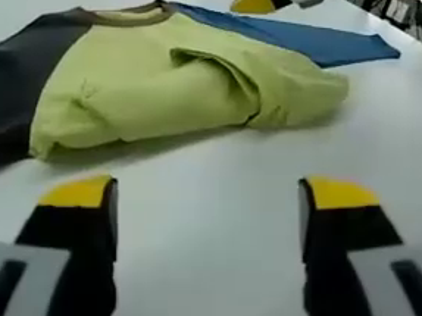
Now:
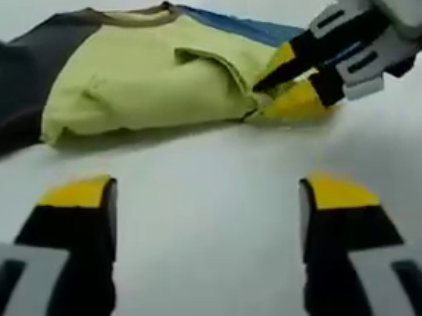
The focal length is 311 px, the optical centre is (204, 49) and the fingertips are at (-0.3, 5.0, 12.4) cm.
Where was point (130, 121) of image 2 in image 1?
[125, 131]
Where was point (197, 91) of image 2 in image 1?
[196, 96]
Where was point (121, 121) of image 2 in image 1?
[115, 132]
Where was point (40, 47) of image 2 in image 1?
[27, 51]
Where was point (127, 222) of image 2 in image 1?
[126, 226]
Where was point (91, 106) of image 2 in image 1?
[84, 116]
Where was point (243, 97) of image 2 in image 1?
[246, 100]
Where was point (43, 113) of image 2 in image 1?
[31, 126]
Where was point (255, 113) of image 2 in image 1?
[257, 117]
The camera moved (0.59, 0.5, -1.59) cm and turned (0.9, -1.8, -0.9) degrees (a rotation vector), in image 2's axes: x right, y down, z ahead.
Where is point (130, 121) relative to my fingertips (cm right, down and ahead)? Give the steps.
Match in image 1: (125, 131)
Lens distortion: too large to triangulate
Depth ≈ 21.7 cm
Right of the camera ≈ -5.4 cm
Down from the camera ≈ 5.2 cm
From the fingertips = (right, down, depth) - fingertips = (-5.4, 5.2, 21.7) - (-0.3, 5.0, 12.4) = (-5.1, 0.2, 9.3) cm
If I closed now, would that point be between the fingertips? no
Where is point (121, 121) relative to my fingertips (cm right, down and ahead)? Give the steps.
Match in image 1: (115, 132)
Lens distortion: small
With the camera's turn undone = (115, 132) rotated by (-0.9, 1.8, 0.9) degrees = (124, 135)
Shift in y = 135 - 121 = 14 px
Pixels from centre = 135 - 49 = 86 px
Depth = (focal length × move down - pixels from centre × move ahead) / shift = (311 × 0.5 - 86 × (-1.59)) / 14 = (155.5 - (-136.74)) / 14 = 292.24 / 14 = 20.9 cm
Right of the camera ≈ -5.9 cm
Down from the camera ≈ 5.0 cm
From the fingertips = (right, down, depth) - fingertips = (-5.9, 5.0, 20.9) - (-0.3, 5.0, 12.4) = (-5.6, 0.0, 8.5) cm
If I closed now, would that point be between the fingertips? no
